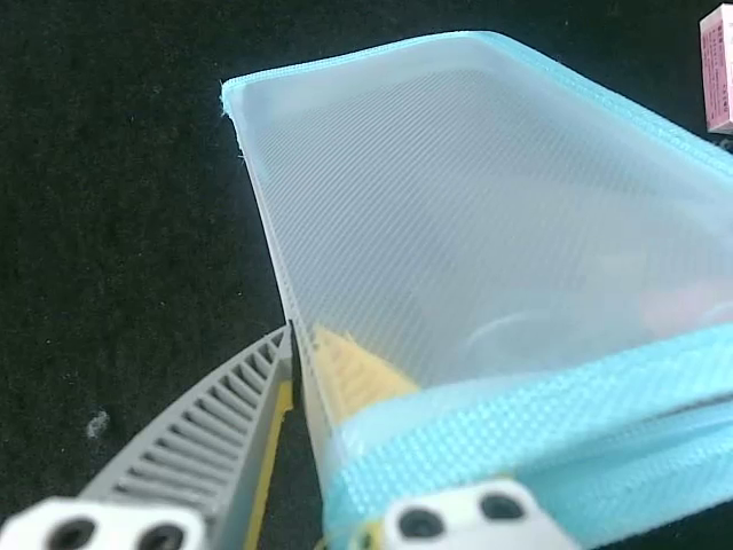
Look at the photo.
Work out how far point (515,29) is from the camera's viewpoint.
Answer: 9.2 in
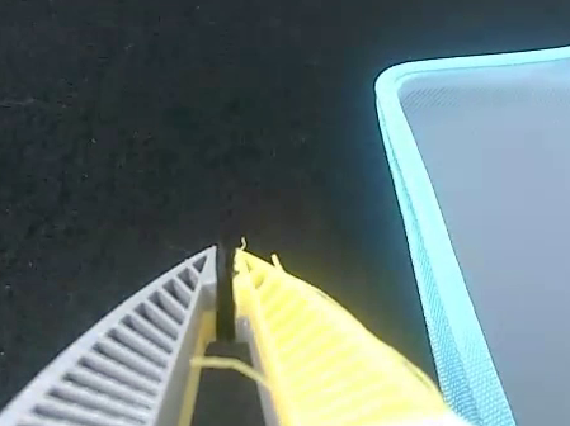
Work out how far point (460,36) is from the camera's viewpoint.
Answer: 13.4 in
